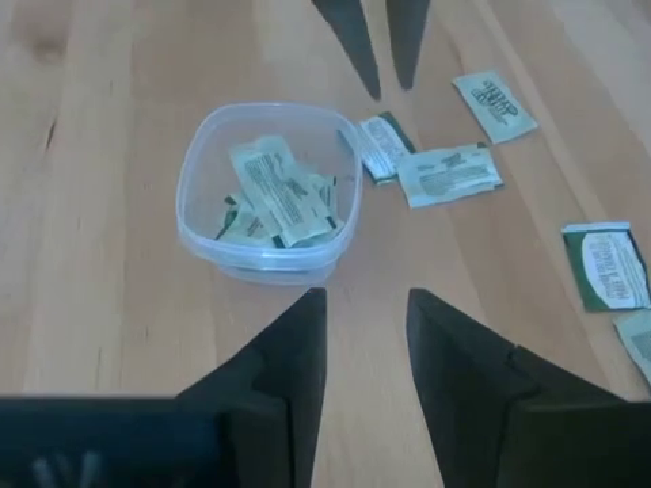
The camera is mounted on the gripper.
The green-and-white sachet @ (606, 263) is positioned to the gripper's right.
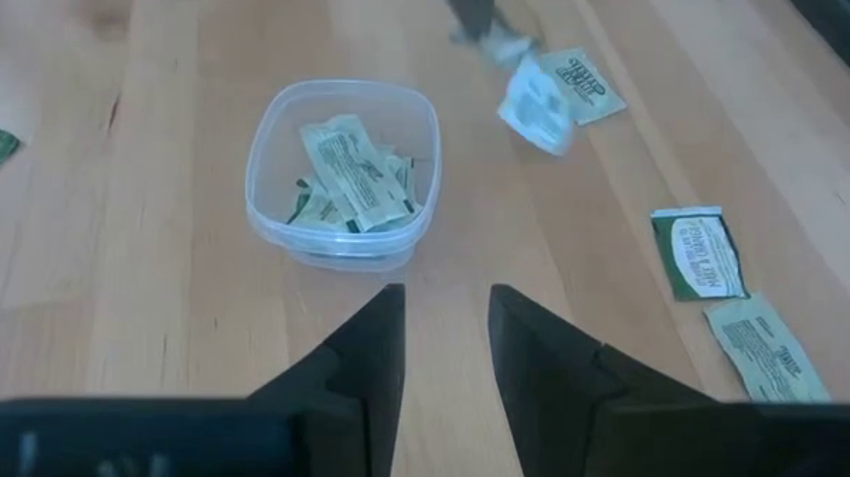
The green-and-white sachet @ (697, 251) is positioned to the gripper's right.
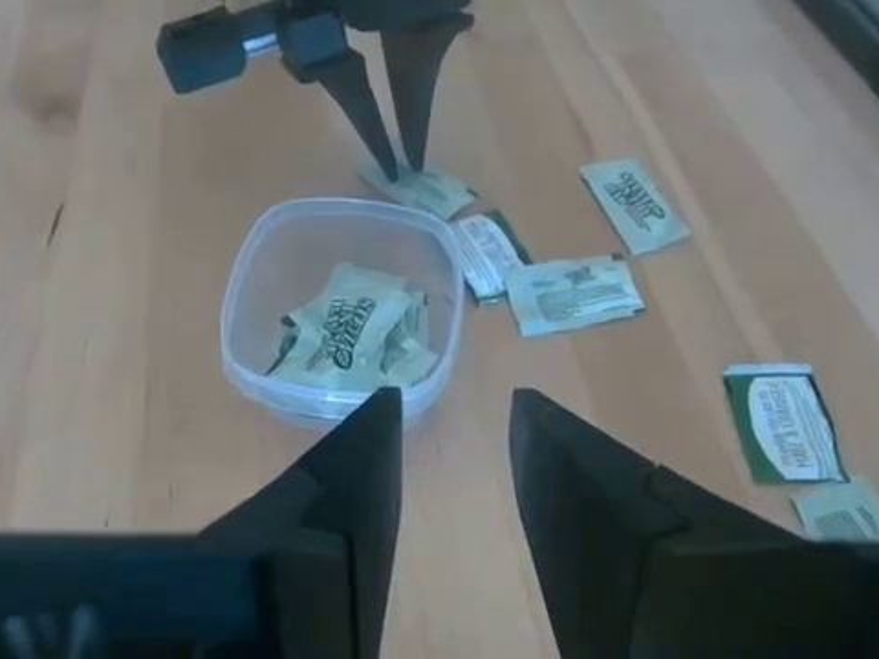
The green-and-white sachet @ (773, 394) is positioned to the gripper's right.
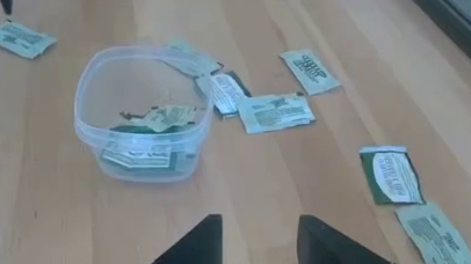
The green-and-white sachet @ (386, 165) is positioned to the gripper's right.
